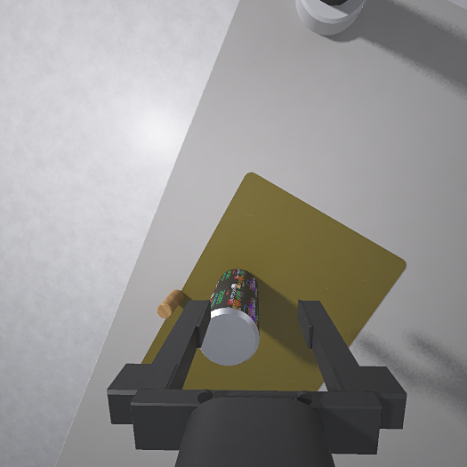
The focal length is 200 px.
the cylinder at (170, 303) or the can at (233, 319) closer to end-of-arm tool: the can
axial distance tip to the spot at (406, 41): 18.2 cm
fingertips to the spot at (414, 173): 31.6 cm
the spot at (321, 273) left/right of gripper: right
TCP correction for the spot at (406, 41): 20.7 cm right; 28.5 cm up
fingertips to the spot at (321, 273) along approach axis: 17.4 cm
